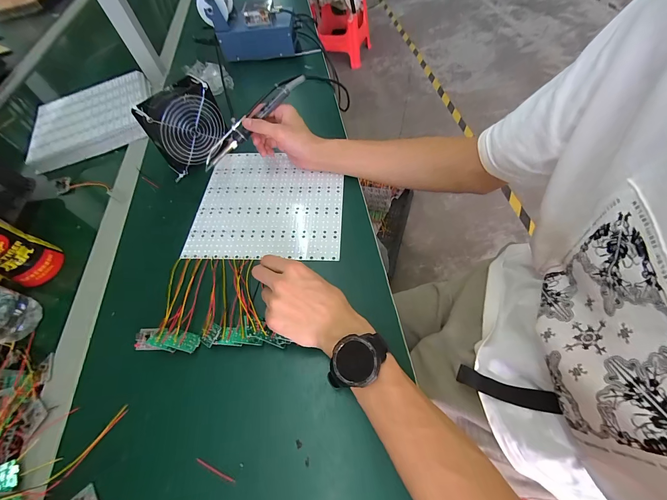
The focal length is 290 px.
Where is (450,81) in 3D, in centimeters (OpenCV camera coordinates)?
(82.3, -118.9, 202.7)

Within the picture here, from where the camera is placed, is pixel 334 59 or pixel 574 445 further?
pixel 334 59

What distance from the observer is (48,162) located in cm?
57.3

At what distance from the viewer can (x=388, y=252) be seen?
1241 mm

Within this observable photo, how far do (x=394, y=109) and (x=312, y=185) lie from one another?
1511 millimetres

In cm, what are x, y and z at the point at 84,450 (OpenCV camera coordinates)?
(-26.2, 21.1, 30.2)

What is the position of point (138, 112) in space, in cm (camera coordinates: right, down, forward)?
(-29.3, -20.7, 43.1)

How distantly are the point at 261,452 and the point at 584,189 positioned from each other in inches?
16.80

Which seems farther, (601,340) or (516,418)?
(516,418)

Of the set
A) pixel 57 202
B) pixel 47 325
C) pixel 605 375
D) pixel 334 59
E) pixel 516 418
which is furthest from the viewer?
pixel 334 59

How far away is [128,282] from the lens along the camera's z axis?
426 millimetres

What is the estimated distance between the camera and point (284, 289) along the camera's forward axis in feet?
1.016

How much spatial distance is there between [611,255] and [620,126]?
0.113 meters

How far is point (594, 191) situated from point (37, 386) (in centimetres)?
65.4

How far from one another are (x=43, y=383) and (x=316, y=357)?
33.4 cm

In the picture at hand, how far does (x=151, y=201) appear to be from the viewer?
1.627 feet

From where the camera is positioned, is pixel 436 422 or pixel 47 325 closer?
pixel 436 422

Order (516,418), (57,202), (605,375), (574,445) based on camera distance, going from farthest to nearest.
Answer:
(57,202) → (516,418) → (574,445) → (605,375)

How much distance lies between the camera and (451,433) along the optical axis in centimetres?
24.9

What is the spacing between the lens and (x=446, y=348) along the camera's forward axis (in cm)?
44.8

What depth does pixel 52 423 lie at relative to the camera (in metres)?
0.322

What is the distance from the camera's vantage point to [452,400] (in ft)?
1.330

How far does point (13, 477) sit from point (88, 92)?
2.558 ft
